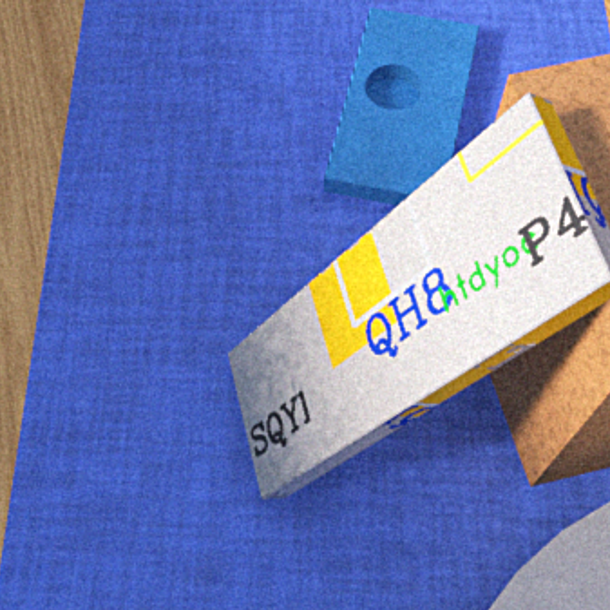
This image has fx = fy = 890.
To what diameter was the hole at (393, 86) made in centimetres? around 2.2 cm
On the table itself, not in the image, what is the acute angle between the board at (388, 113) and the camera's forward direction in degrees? around 14°
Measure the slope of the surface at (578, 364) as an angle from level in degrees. around 90°
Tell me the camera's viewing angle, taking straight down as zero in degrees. around 27°
